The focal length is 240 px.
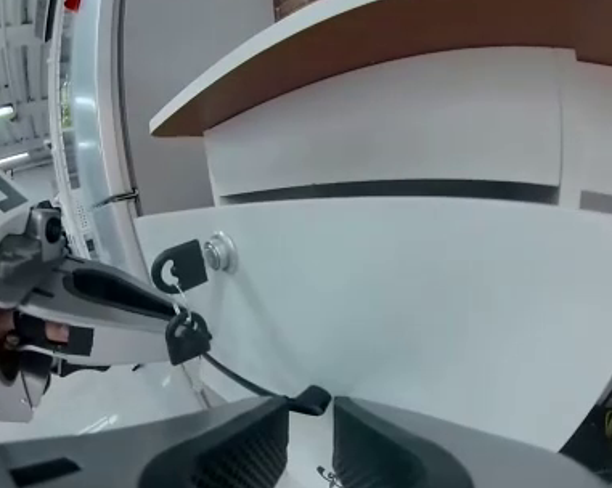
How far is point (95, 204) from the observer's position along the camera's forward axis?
498mm

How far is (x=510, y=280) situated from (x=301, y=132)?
0.179 meters

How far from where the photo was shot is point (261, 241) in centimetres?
11.6

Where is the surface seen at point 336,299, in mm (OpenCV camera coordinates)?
(13, 23, 98)

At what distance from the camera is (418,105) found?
13.7 cm

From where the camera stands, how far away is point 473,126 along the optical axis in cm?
12.1

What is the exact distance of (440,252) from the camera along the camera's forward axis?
0.236 feet

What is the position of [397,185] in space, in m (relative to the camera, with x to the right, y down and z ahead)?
(0.066, -0.044, 0.171)

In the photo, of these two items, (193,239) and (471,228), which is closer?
(471,228)

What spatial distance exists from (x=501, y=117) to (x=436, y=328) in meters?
0.126

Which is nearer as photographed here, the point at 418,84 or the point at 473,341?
the point at 473,341

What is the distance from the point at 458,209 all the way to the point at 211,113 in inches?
9.03

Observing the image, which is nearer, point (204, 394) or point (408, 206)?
point (408, 206)

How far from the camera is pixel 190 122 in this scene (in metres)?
0.228

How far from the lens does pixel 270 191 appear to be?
255 mm

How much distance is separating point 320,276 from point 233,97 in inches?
6.74

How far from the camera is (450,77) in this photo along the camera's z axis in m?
0.120

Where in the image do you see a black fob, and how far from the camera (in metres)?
(185, 272), 0.135 metres
